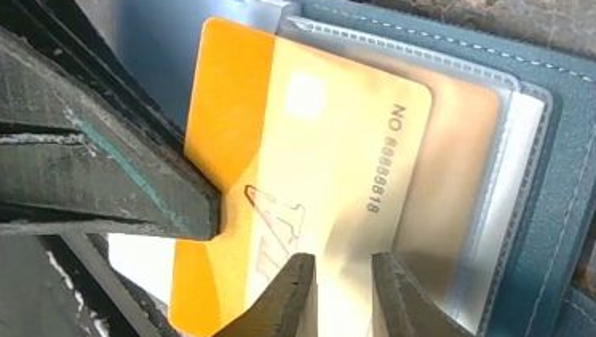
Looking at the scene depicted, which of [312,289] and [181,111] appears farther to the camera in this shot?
[181,111]

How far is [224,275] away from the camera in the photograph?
174 mm

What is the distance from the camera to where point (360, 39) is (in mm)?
143

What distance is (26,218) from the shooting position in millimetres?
172

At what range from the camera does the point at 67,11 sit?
170 millimetres

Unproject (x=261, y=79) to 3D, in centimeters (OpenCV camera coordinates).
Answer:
(-0.8, -1.9, 15.1)

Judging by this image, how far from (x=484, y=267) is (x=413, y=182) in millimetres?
22

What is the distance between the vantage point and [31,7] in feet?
0.535

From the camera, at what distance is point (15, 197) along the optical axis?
17.5 cm

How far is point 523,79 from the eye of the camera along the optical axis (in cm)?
12.5

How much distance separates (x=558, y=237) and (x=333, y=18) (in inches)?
2.57

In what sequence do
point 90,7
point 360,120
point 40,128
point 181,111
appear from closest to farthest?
point 360,120, point 40,128, point 181,111, point 90,7

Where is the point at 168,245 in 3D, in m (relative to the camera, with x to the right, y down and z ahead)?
(-0.035, 0.021, 0.194)

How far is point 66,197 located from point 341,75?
0.075 metres

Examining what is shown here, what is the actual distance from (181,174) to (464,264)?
0.067 meters

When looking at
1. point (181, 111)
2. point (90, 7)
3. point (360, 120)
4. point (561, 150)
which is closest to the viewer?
point (561, 150)

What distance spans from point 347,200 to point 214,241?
0.040 meters

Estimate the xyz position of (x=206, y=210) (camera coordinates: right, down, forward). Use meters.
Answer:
(-0.021, 0.010, 0.162)

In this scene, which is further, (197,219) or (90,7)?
(90,7)

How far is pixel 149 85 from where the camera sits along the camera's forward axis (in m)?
0.204

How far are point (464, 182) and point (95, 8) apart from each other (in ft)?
0.595

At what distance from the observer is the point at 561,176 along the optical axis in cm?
12.1

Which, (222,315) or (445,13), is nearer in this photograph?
(445,13)
